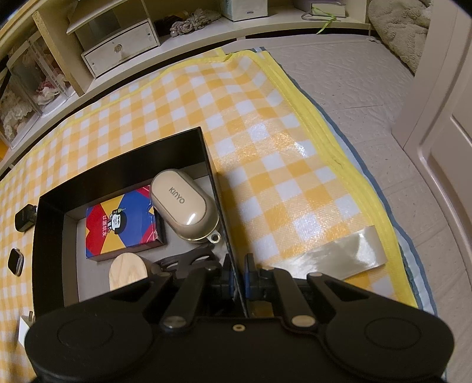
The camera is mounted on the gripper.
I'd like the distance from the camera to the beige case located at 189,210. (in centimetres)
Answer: 16.6 centimetres
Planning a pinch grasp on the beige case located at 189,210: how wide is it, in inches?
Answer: 1.5 inches
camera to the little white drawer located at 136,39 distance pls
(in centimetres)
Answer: 33.0 centimetres
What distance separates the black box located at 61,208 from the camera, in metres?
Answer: 0.188 metres
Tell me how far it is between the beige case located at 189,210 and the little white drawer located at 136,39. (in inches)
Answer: 17.0 inches
